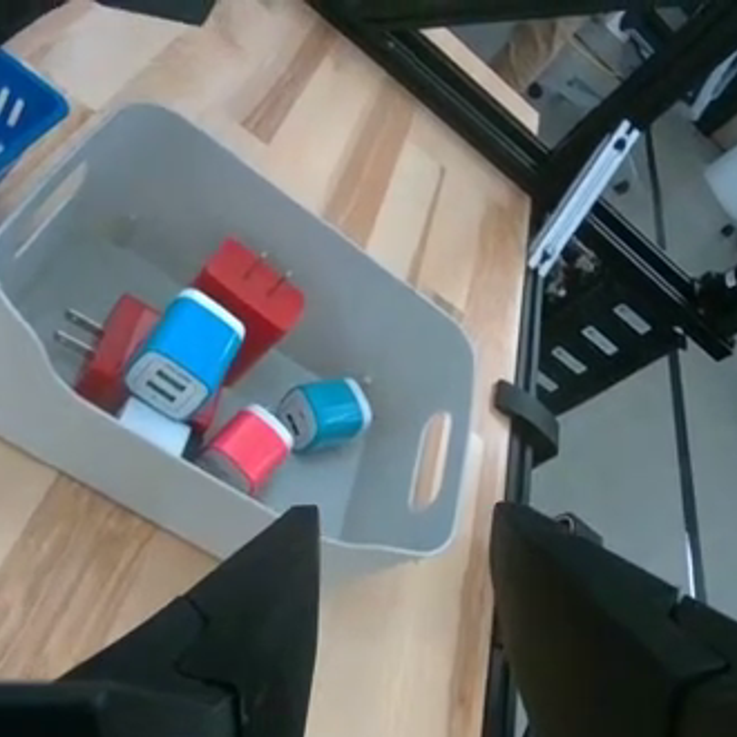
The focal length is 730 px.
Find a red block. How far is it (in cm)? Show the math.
Position in the image: (237, 280)
Edge pixels: (201, 274), (273, 347)
Size in the image = √((273 - 201)² + (347 - 274)²) = 103 px
Actual size ≈ 4.5 cm
Distance = focal length · actual size / size in the image = 730 · 4.5 / 103 = 31.9 cm
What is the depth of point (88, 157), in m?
0.29
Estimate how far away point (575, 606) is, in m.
0.08
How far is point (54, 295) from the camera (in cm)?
32.3
